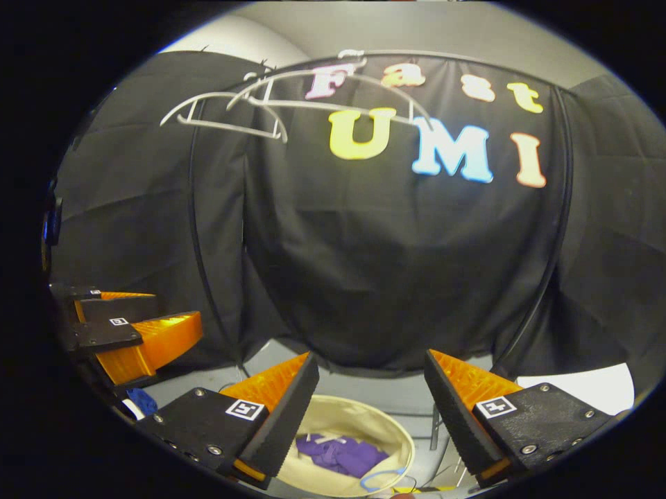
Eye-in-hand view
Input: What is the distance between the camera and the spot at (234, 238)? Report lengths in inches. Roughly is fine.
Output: The depth is 42 in.
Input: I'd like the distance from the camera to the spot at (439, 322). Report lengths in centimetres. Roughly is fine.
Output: Estimated at 87 cm.
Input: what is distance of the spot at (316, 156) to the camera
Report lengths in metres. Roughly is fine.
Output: 0.92 m from the camera.
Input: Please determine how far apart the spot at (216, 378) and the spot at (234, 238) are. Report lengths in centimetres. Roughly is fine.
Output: About 100 cm.
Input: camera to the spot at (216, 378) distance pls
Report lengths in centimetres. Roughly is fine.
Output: About 104 cm.
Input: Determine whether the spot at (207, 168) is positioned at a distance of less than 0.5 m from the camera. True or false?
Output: false
